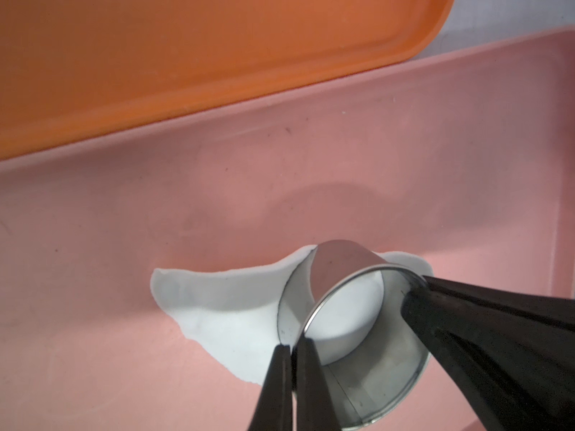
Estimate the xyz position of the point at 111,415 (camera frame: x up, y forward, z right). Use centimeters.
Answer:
(-8.4, 10.4, -7.9)

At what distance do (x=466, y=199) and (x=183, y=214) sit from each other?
154 millimetres

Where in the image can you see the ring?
[339,260]

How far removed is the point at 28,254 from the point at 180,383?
3.14 inches

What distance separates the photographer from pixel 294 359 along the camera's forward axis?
85 millimetres

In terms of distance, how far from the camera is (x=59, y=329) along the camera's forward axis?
3.50 inches

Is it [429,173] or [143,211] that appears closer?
[143,211]

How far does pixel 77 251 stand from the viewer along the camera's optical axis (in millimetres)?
85

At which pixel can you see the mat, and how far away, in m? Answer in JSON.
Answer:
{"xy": [74, 260], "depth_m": 0.086}

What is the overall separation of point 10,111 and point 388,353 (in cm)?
17.2

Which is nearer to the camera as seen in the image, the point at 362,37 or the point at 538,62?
the point at 362,37

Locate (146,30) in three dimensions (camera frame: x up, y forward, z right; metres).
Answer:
(0.057, 0.077, -0.047)

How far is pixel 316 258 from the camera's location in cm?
11.3

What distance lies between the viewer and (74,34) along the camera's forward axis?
0.07 m

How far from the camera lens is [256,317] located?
0.12 meters

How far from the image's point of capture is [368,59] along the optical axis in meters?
0.11

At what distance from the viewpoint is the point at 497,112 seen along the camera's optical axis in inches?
5.47

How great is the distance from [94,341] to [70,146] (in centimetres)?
7.2

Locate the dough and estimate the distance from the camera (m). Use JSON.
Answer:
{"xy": [224, 299], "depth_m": 0.107}
